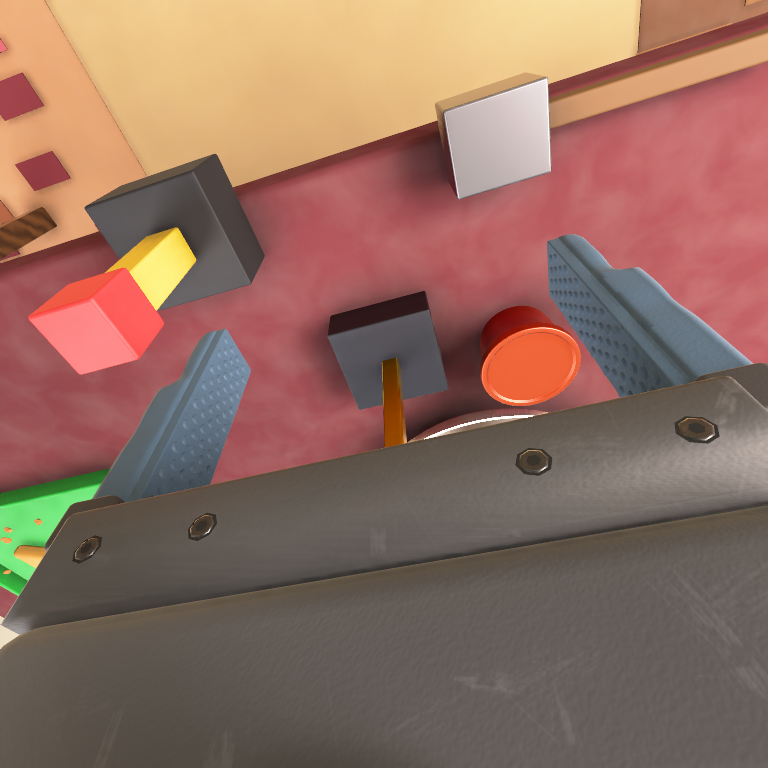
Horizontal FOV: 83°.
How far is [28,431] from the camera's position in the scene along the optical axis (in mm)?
533

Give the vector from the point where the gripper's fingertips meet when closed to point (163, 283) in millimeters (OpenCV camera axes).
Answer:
(-148, -42, 138)

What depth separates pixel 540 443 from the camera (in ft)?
0.200

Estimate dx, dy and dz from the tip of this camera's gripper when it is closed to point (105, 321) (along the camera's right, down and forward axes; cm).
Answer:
(-14.6, -0.7, 7.5)

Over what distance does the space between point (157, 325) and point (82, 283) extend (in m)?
0.043

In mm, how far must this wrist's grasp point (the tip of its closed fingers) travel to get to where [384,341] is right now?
264

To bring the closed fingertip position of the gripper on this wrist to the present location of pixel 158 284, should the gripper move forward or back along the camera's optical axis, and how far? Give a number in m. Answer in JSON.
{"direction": "forward", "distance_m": 0.133}

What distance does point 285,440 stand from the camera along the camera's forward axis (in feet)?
1.813

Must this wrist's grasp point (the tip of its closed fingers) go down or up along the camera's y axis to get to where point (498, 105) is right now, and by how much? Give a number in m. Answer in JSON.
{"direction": "up", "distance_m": 0.161}

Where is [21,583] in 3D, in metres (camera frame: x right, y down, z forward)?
(-0.614, 0.338, 0.730)

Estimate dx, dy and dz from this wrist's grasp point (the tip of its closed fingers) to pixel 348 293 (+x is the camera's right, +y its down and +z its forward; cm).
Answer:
(-3.5, -6.4, 27.5)

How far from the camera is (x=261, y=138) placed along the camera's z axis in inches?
38.23

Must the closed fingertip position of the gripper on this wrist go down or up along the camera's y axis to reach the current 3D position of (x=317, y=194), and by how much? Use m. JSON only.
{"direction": "up", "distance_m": 0.136}

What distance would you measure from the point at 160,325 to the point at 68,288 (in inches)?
1.96

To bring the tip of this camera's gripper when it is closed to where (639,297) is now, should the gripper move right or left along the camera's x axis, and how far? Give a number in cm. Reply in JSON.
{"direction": "right", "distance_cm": 5.9}

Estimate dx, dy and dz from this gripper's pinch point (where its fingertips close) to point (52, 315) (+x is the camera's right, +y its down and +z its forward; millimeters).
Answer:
(-171, -10, 72)

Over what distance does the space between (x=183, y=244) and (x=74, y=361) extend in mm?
127

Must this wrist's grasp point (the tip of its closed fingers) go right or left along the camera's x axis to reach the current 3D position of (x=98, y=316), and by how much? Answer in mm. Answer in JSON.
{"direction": "left", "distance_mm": 148}

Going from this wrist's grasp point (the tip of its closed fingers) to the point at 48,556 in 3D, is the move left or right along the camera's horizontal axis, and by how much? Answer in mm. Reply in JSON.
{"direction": "left", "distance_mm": 56}

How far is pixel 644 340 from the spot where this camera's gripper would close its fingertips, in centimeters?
8.3
